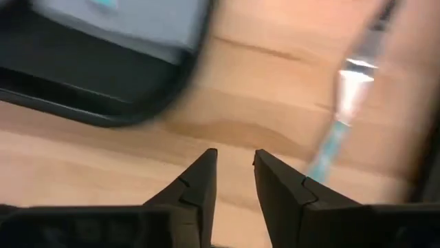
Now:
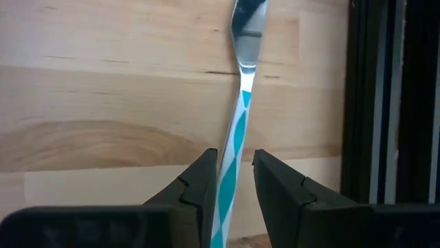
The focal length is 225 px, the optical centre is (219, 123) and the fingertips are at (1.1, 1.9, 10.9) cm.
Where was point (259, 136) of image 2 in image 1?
[346, 152]
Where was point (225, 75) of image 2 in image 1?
[329, 109]
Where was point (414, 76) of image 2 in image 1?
out of view
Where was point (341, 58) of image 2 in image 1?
[425, 109]
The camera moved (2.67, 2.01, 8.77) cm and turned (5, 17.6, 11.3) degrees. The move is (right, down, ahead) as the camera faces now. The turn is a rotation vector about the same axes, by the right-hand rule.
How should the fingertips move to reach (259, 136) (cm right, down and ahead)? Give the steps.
Same point in image 1: (346, 152)
Lens distortion: small
Corrected for the turn = (346, 152) rotated by (-5, -17.6, -11.3) degrees = (272, 151)
Parallax in y = 151 - 136 = 15 px
Pixels from centre = 151 - 123 = 28 px
Depth = (focal length · move down - pixels from centre · move ahead) / parallax = (225 · 2.01 - 28 · 8.77) / 15 = (452.25 - 245.56) / 15 = 206.69 / 15 = 13.8 cm
Right of the camera = (x - centre x) · depth / focal length = (259 - 219) · 13.8 / 225 = 2.5 cm
Down from the camera = (y - centre y) · depth / focal length = (136 - 123) · 13.8 / 225 = 0.8 cm
Offset = (right, down, depth) - fingertips = (2.5, 0.8, 13.8) - (1.1, 1.9, 10.9) = (1.4, -1.1, 2.9) cm
Is that point where the fingertips would close? no
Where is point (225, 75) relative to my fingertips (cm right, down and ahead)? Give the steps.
Same point in image 1: (329, 109)
Lens distortion: small
Corrected for the turn = (329, 109) rotated by (-5, -17.6, -11.3) degrees = (250, 116)
Parallax in y = 116 - 75 = 41 px
Pixels from centre = 116 - 123 = -7 px
Depth = (focal length · move down - pixels from centre · move ahead) / parallax = (225 · 2.01 - (-7) · 8.77) / 41 = (452.25 - (-61.39)) / 41 = 513.64 / 41 = 12.5 cm
Right of the camera = (x - centre x) · depth / focal length = (225 - 219) · 12.5 / 225 = 0.3 cm
Down from the camera = (y - centre y) · depth / focal length = (75 - 123) · 12.5 / 225 = -2.7 cm
Offset = (right, down, depth) - fingertips = (0.3, -2.7, 12.5) - (1.1, 1.9, 10.9) = (-0.8, -4.6, 1.6) cm
Is that point where the fingertips would close? no
